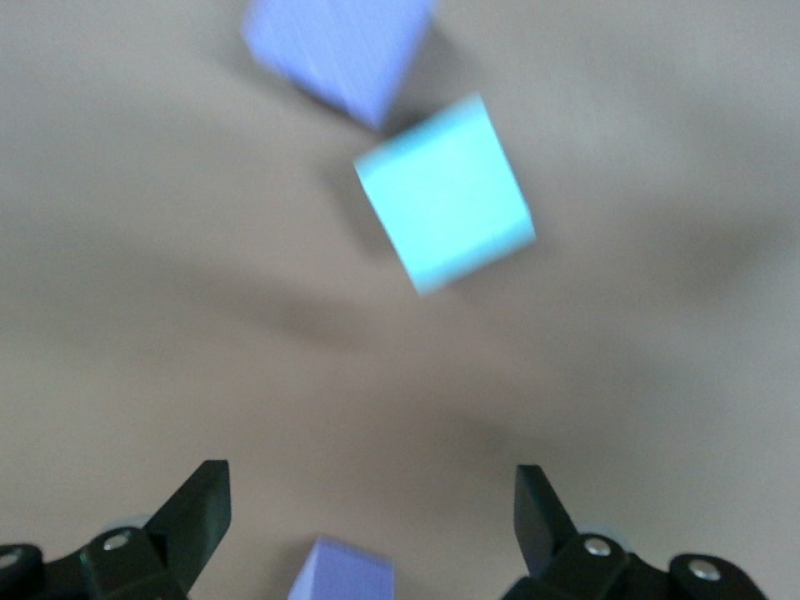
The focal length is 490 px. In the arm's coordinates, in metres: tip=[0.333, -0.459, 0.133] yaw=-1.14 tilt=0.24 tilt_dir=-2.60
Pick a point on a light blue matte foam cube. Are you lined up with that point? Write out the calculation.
Light blue matte foam cube: at (440, 184)
Spot straight below the gripper: (380, 334)
Offset right in the image ≈ 0.031 m
Offset up in the image ≈ 0.094 m
Image right, in the arm's axes = (cos(yaw), sin(yaw)) = (cos(-1.14), sin(-1.14)) = (0.418, -0.909)
Image up, in the arm's axes = (-sin(yaw), cos(yaw)) = (0.909, 0.418)
Move = offset right × image right + offset up × image up = 0.031 × (0.418, -0.909) + 0.094 × (0.909, 0.418) = (0.098, 0.011) m
Target = tip + move = (0.333, -0.459) + (0.098, 0.011) = (0.431, -0.448) m
Distance to move = √(0.098² + 0.011²) = 0.099 m
Lined up (within 0.02 m)? 0.099 ≥ 0.02, so no
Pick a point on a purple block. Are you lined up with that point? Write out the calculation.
Purple block: at (348, 50)
Spot straight below the gripper: (380, 334)
Offset right in the image ≈ -0.006 m
Offset up in the image ≈ 0.147 m
Image right, in the arm's axes = (cos(yaw), sin(yaw)) = (cos(-1.14), sin(-1.14)) = (0.418, -0.909)
Image up, in the arm's axes = (-sin(yaw), cos(yaw)) = (0.909, 0.418)
Move = offset right × image right + offset up × image up = -0.006 × (0.418, -0.909) + 0.147 × (0.909, 0.418) = (0.131, 0.067) m
Target = tip + move = (0.333, -0.459) + (0.131, 0.067) = (0.464, -0.392) m
Distance to move = √(0.131² + 0.067²) = 0.147 m
Lined up (within 0.02 m)? 0.147 ≥ 0.02, so no
